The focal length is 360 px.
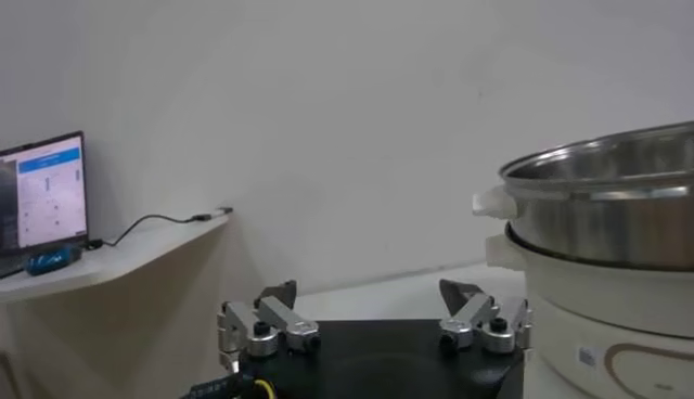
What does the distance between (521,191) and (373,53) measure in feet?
1.455

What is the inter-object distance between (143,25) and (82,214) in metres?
0.409

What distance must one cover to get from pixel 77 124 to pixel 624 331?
39.25 inches

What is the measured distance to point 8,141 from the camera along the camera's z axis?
2.659 feet

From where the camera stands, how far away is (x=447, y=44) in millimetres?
659

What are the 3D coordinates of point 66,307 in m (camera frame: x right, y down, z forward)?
(-0.691, 0.251, 0.873)

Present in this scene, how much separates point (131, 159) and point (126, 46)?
235 millimetres

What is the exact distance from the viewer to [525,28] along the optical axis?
637mm

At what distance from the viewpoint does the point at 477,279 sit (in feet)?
2.158

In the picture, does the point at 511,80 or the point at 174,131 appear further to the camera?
the point at 174,131

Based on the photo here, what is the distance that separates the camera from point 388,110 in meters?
0.693

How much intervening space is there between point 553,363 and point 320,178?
1.660 feet

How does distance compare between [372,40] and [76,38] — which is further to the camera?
[76,38]

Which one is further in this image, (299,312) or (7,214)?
(7,214)

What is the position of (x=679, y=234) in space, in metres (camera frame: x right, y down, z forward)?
(0.234, 0.021, 0.249)

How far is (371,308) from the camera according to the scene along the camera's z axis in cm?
64.2

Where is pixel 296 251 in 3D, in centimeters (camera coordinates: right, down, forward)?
(-10.9, 9.8, 77.3)

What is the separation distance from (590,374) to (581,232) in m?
0.135

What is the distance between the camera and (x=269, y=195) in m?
0.756

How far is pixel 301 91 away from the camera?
2.319 feet

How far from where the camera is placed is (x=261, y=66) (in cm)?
70.7
